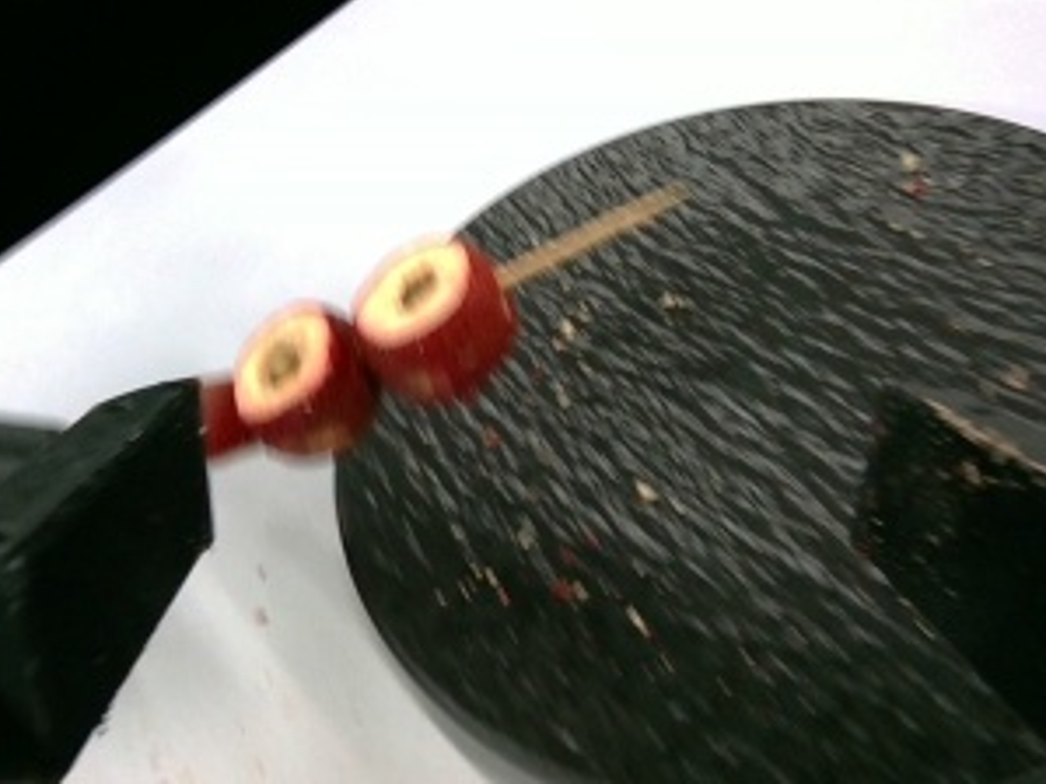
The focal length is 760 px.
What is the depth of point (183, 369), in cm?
31.3
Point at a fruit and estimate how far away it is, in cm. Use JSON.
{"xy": [306, 386], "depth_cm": 14.4}
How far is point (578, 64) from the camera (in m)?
0.351
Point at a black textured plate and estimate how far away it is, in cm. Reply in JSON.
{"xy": [624, 600], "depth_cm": 16.8}
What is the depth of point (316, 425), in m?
0.146
